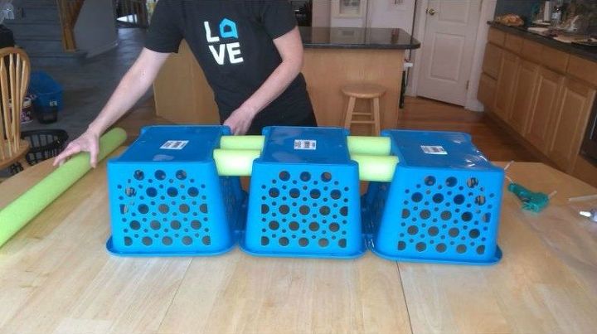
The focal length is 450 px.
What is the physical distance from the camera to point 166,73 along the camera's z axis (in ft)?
14.0

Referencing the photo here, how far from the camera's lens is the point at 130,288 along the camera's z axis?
2.60 ft

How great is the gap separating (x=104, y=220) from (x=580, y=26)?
4111 millimetres

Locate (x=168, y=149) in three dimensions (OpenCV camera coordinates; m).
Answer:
(-0.26, -0.03, 0.89)

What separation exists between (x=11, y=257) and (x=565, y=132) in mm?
3303

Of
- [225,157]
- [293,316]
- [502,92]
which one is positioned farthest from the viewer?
[502,92]

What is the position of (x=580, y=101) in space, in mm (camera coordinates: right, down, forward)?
(1839, -427, 2932)

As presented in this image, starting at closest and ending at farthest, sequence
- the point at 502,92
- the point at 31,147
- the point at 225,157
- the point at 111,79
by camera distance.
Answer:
1. the point at 225,157
2. the point at 31,147
3. the point at 502,92
4. the point at 111,79

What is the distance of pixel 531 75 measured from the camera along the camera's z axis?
3635 mm

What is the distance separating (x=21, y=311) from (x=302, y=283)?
0.47m

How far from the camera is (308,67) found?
3.31 metres

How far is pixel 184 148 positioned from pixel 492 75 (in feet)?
14.0

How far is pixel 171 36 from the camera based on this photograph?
52.4 inches

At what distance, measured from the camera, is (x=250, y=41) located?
1.36 metres

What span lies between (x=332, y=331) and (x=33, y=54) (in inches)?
297

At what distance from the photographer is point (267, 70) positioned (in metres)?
1.44

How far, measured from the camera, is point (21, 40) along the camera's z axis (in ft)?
22.3

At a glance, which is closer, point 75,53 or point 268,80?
point 268,80

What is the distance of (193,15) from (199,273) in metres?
0.82

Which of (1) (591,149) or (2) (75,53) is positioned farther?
(2) (75,53)

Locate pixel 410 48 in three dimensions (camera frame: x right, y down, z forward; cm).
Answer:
(75, -79, 300)

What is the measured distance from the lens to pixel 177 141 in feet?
3.10

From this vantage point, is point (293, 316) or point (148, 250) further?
point (148, 250)
